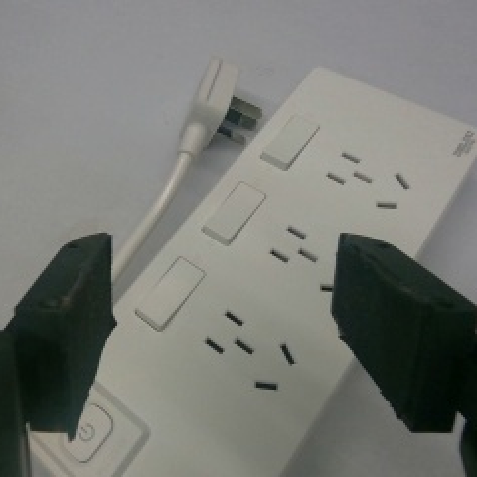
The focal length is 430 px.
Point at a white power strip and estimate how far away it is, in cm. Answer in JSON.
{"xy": [227, 356], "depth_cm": 15.9}
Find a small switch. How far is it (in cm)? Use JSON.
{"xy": [283, 152], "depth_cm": 19.3}
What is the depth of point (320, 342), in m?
0.156
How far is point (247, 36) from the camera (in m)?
0.266
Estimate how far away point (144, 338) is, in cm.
16.6
